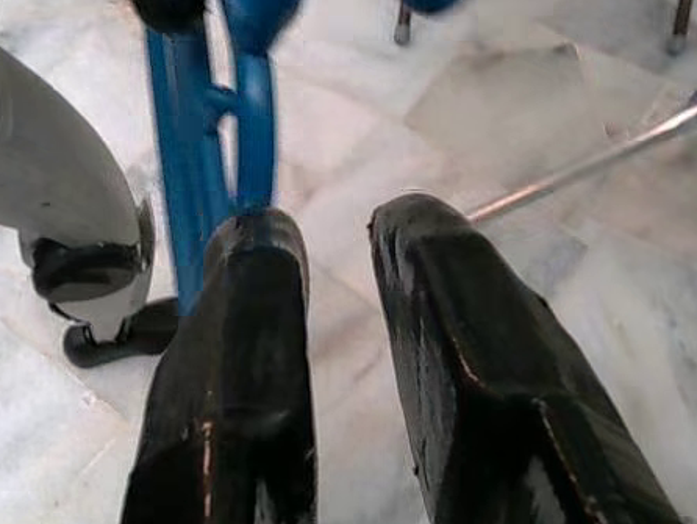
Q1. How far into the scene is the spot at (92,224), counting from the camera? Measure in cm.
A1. Approx. 41.5 cm

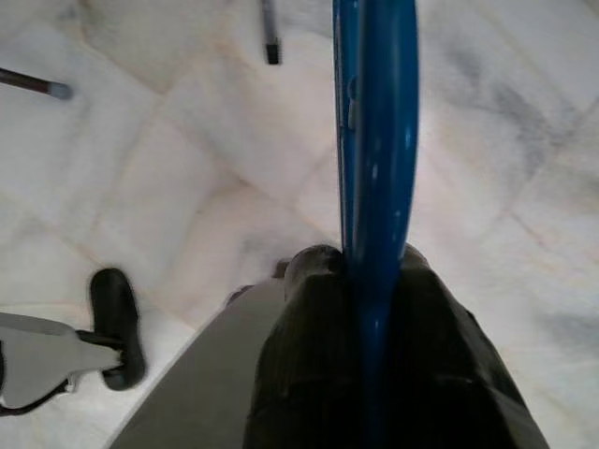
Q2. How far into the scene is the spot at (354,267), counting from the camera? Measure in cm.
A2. Approx. 6.7 cm

